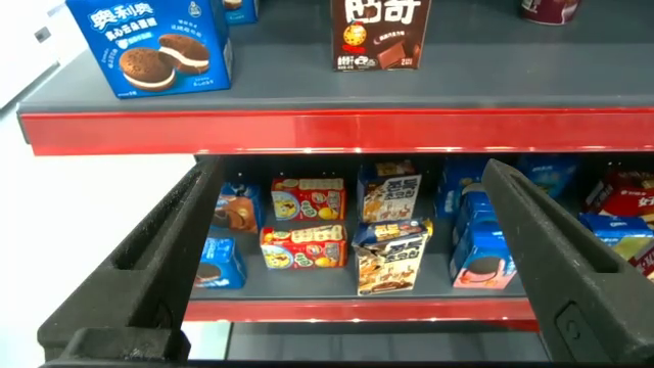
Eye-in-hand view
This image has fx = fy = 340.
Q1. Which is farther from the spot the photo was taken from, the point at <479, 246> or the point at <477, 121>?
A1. the point at <479, 246>

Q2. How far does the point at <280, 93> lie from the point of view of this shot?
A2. 0.32 m

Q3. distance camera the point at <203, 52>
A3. 0.31 m

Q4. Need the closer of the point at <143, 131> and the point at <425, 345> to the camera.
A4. the point at <143, 131>

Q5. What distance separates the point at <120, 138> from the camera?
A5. 0.33 m

